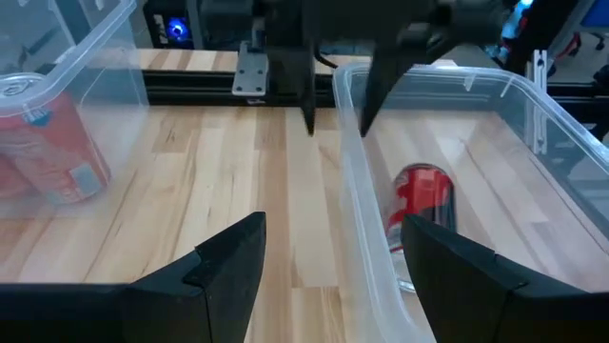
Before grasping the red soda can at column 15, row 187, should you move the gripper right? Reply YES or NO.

NO

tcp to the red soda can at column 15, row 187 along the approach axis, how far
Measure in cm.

About 17.8 centimetres, forward only.

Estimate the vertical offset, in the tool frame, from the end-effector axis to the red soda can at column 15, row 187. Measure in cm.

Go 5.8 centimetres down.

